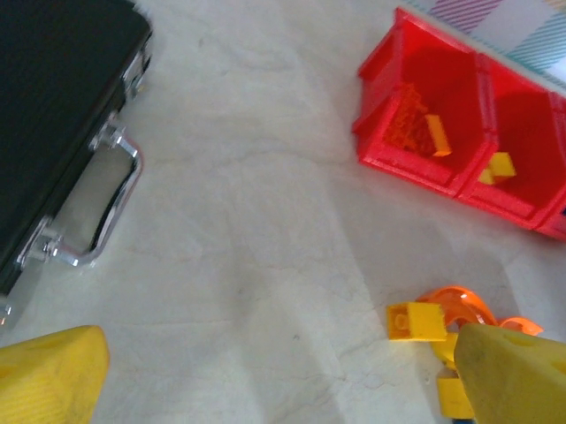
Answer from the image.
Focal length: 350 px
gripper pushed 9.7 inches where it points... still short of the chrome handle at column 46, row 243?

no

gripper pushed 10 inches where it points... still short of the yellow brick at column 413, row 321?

no

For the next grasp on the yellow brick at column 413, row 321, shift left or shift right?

right

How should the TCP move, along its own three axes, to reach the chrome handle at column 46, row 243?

left: 5.9 inches, down: 1.7 inches, forward: 4.8 inches

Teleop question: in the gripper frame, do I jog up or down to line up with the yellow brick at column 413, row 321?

down

